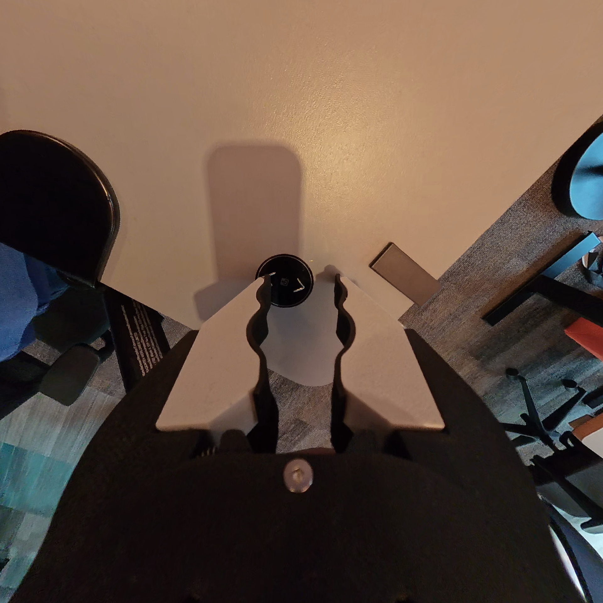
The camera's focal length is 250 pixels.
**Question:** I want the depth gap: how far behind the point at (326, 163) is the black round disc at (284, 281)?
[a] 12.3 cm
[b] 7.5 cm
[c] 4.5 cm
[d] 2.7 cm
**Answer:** [d] 2.7 cm

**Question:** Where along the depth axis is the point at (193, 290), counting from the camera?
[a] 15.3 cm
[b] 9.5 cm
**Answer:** [a] 15.3 cm

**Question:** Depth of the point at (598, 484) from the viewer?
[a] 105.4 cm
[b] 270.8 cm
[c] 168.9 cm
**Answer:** [a] 105.4 cm

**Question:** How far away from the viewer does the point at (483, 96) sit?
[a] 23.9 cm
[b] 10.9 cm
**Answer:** [b] 10.9 cm

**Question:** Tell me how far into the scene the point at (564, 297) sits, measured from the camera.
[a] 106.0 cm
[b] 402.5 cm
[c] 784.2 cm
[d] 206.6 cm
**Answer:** [a] 106.0 cm

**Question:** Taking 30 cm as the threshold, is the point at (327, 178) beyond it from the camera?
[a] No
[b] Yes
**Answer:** [a] No

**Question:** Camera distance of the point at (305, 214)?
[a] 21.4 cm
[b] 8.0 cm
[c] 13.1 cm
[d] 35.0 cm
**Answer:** [c] 13.1 cm

